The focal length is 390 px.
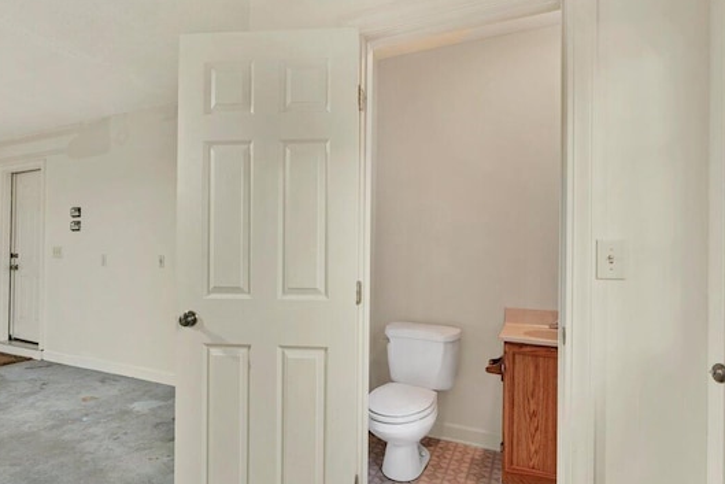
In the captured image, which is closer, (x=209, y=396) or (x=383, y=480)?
(x=209, y=396)

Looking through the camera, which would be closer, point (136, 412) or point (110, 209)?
point (136, 412)

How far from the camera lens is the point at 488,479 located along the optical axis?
2.03m

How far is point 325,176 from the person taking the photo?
4.61 ft

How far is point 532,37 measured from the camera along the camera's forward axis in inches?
91.2

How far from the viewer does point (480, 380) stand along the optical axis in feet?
7.79

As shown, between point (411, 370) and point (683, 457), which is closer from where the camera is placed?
point (683, 457)

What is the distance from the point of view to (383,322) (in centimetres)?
262

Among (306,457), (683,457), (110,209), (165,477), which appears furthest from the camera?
(110,209)

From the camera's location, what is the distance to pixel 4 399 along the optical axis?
2.91 m

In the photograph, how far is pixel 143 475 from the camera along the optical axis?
6.48 ft

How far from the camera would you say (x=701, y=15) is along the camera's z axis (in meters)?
1.10

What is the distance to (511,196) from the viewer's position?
2.34 meters

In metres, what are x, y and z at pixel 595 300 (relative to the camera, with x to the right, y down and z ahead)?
(0.67, 0.17, 1.16)

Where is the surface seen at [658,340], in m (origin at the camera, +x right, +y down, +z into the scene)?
(0.82, 0.28, 1.11)

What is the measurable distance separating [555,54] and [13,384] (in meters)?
4.72

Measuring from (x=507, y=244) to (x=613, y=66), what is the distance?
1287mm

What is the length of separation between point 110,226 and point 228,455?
297cm

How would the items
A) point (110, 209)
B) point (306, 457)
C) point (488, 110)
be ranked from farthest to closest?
point (110, 209), point (488, 110), point (306, 457)

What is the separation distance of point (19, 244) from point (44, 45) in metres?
2.97

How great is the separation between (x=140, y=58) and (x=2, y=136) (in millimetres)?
2849

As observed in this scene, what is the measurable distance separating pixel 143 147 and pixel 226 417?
9.33 feet

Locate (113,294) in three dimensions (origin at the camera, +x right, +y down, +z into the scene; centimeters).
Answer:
(-227, 48, 353)
